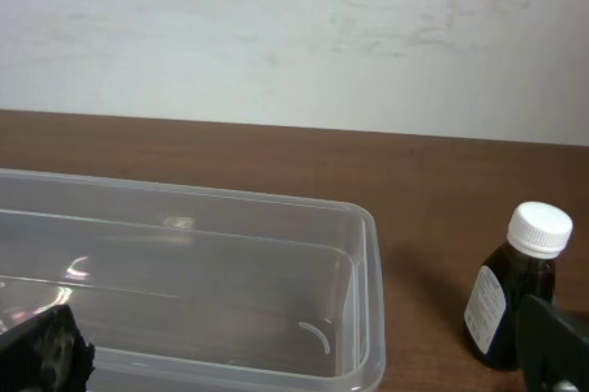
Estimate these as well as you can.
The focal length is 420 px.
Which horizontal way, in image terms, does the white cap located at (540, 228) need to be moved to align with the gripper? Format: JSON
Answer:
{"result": "left"}
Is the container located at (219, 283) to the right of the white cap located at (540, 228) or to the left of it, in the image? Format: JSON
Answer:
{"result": "left"}
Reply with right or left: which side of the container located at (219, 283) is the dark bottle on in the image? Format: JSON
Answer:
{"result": "right"}
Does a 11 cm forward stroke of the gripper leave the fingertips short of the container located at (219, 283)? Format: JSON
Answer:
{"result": true}
